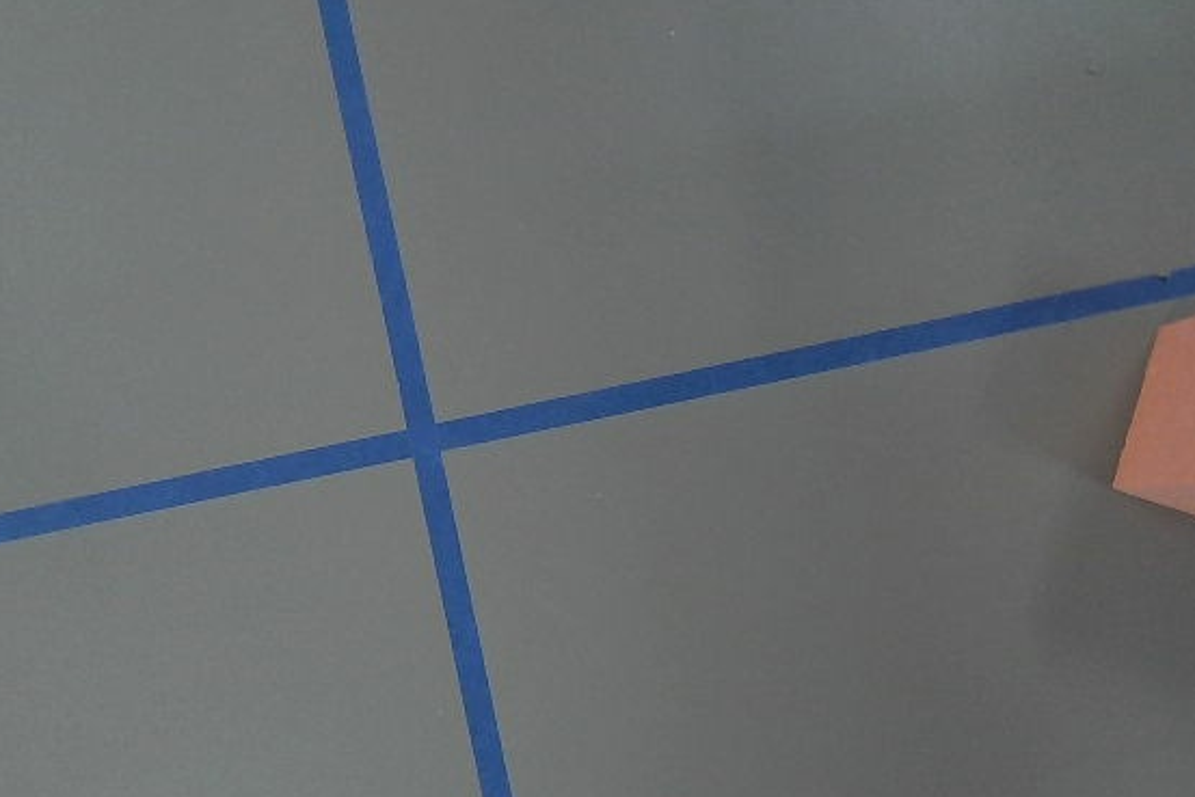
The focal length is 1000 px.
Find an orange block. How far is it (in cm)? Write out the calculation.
Location: (1172, 415)
Opposite edges: (1160, 329), (1160, 504)
Size in the image = 504 − 329 = 175 px
Real size ≈ 6.3 cm
Depth = focal length × real size / size in the image = 1000 × 6.3 / 175 = 36.0 cm
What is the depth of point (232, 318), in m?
0.351
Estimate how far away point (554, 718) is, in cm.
35.1
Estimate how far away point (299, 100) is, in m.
0.352
